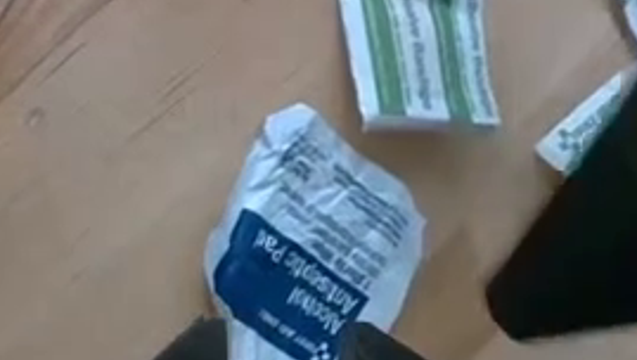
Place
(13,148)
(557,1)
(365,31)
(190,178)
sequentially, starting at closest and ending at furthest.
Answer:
(13,148) → (190,178) → (365,31) → (557,1)

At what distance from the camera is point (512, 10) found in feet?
0.60

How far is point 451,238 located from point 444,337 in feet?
0.08

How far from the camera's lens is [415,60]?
0.527ft

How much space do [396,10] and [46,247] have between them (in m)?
0.09

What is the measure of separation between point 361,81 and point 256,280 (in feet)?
0.14

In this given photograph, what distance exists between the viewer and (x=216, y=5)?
0.14 m

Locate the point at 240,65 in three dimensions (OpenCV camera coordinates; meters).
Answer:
(-0.014, -0.021, 0.139)

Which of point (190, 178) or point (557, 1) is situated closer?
point (190, 178)

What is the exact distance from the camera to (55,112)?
11.7 cm

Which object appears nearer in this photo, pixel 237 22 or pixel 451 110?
pixel 237 22

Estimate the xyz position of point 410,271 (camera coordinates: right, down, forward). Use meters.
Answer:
(0.019, 0.020, 0.171)

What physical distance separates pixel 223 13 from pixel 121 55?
2.1cm

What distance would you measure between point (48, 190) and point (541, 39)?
125 mm

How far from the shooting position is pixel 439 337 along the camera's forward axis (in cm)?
17.9

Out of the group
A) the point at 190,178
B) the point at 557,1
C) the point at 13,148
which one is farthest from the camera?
the point at 557,1

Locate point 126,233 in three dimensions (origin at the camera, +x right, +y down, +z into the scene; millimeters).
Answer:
(-33, 9, 127)

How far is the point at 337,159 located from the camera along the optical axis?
0.15 m

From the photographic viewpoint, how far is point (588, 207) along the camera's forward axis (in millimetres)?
144

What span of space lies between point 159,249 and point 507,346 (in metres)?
0.10

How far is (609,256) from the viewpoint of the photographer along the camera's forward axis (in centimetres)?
13.7

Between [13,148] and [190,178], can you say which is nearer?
[13,148]

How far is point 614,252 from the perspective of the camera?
0.14m
